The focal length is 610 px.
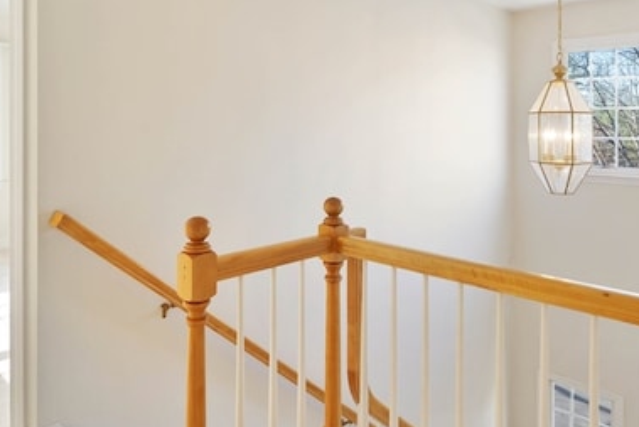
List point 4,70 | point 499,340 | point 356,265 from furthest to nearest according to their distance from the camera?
point 4,70 → point 356,265 → point 499,340

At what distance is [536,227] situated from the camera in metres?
5.55

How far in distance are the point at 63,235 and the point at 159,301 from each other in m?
0.54

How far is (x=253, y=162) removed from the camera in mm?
3247

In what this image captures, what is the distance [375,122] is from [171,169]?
65.4 inches

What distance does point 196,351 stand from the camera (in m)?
1.64

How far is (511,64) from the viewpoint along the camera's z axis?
556cm

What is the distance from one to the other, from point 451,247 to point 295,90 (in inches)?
83.3

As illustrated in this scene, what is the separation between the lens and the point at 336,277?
2.00 metres

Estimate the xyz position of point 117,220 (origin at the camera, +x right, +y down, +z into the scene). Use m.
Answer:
(-0.88, 0.03, 2.67)

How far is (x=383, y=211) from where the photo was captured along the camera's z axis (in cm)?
423

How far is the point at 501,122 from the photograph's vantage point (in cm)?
549

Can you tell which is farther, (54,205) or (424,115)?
(424,115)

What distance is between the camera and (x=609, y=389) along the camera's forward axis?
5051mm

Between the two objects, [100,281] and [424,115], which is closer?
[100,281]

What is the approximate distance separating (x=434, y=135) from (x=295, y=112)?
154 centimetres

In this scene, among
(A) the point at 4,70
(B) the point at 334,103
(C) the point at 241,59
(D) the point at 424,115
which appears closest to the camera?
(C) the point at 241,59

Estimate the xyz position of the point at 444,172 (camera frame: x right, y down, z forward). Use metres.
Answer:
(0.98, -0.32, 4.80)

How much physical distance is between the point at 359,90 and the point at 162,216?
1.68 metres

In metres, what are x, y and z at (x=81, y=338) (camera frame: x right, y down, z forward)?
(-0.99, 0.52, 2.56)

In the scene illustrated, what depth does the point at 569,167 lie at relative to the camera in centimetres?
330

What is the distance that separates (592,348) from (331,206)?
35.9 inches

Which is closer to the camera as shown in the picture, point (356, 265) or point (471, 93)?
point (356, 265)
